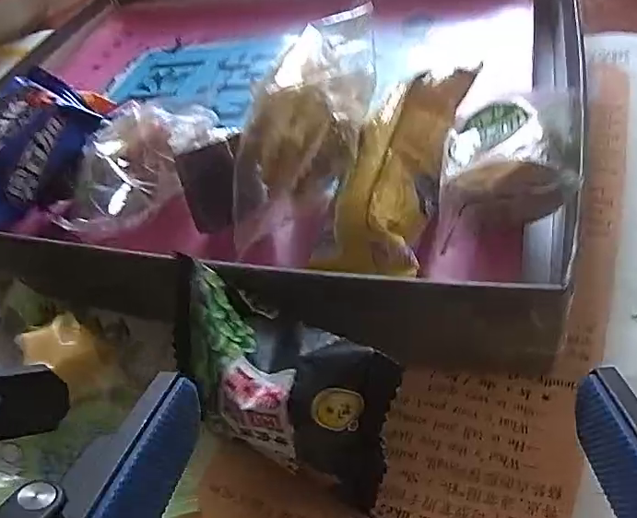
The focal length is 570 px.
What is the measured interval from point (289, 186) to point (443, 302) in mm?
56

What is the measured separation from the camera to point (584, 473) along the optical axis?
4.89 inches

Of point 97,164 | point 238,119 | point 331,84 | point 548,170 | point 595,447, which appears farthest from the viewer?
point 238,119

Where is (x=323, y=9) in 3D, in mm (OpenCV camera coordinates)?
(0, -140, 299)

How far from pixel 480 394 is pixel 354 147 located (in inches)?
3.05

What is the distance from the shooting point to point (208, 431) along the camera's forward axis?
158mm

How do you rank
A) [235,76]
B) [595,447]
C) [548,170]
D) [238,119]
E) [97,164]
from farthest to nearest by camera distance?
[235,76]
[238,119]
[97,164]
[548,170]
[595,447]

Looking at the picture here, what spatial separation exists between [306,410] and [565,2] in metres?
0.215

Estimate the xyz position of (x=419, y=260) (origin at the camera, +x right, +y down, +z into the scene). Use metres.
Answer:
(0.027, 0.000, 0.150)

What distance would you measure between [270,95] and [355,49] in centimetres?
3.2

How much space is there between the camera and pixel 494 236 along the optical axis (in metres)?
0.157

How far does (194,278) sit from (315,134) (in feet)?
0.171

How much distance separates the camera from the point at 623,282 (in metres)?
0.156

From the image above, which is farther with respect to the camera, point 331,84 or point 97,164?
point 97,164

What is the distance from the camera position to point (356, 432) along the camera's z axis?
0.113 metres

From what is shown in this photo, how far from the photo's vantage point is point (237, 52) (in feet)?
0.948

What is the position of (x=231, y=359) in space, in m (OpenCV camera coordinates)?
(-0.020, 0.023, 0.127)

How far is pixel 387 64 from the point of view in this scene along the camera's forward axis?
0.813 ft

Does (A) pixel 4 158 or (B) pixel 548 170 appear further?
(A) pixel 4 158

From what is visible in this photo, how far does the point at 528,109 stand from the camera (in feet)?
0.493

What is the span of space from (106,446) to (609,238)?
15.8 centimetres

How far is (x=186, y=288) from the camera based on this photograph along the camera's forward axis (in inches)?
5.65

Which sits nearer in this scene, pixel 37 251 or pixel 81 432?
pixel 81 432
